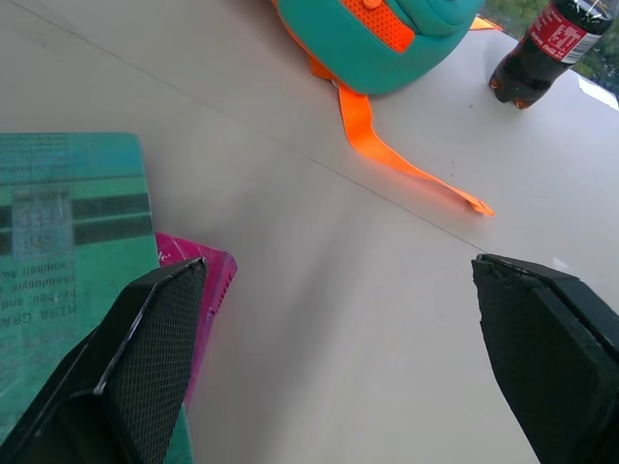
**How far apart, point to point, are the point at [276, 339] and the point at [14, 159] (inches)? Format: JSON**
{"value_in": 6}

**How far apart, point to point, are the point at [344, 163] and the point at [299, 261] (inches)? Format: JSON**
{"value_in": 4}

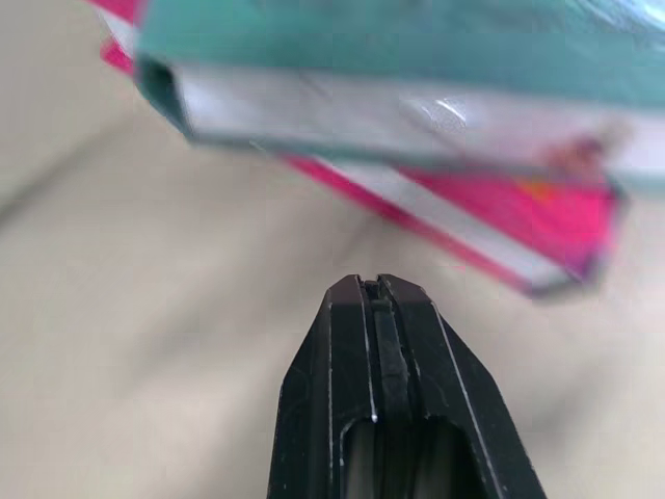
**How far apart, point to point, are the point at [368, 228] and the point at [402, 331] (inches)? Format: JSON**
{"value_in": 3}

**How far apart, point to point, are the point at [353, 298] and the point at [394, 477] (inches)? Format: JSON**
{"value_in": 1}

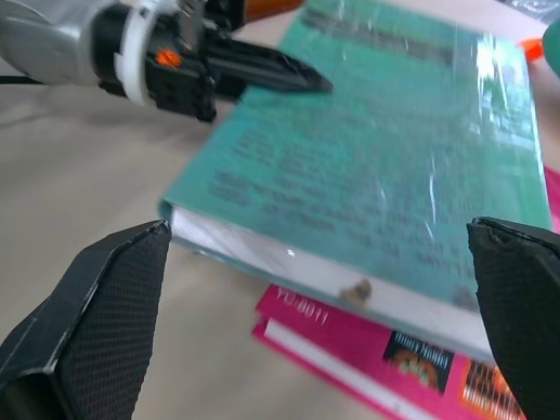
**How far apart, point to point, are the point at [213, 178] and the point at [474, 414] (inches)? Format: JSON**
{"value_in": 7}

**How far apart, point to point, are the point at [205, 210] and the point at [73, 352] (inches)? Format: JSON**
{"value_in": 5}

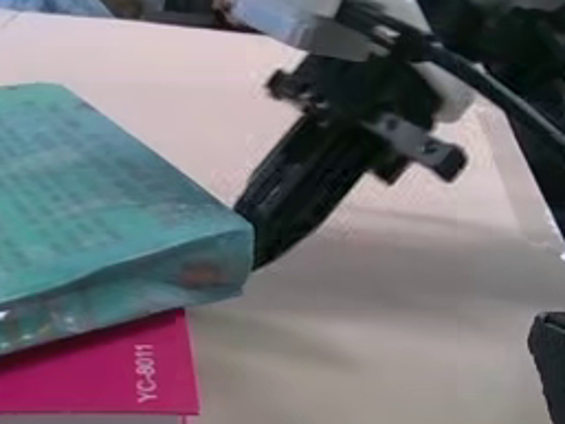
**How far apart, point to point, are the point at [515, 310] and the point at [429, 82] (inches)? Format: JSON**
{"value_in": 5}

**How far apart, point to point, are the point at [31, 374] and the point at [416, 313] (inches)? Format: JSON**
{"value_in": 7}

